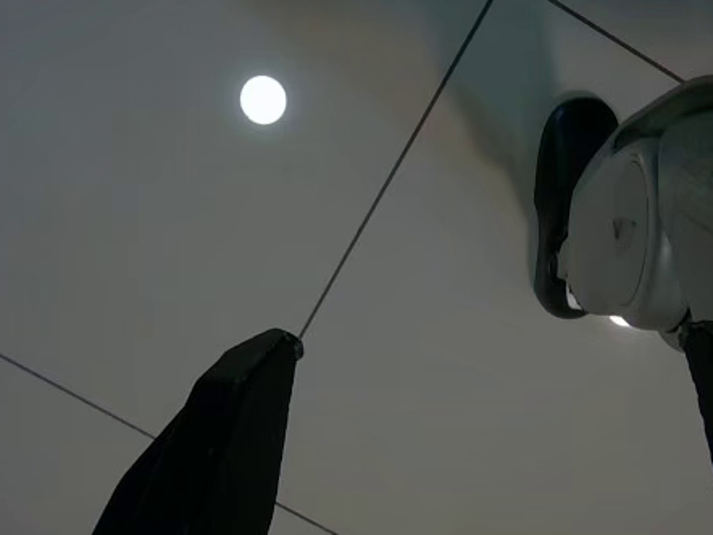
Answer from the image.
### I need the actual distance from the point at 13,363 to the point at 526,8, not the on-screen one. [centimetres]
~59.2 cm

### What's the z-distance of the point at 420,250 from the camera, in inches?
~22.8 in

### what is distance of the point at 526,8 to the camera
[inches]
~19.6 in

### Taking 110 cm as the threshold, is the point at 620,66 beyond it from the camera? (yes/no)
no

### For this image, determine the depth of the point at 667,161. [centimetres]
~19.7 cm

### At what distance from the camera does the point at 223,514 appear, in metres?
~0.077 m

